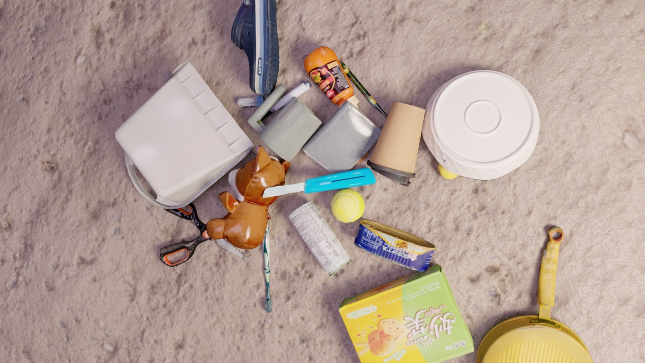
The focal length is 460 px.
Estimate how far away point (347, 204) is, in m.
0.863
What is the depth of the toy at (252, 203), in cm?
90.5
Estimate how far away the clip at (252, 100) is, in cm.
96.0
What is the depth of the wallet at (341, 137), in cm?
89.8
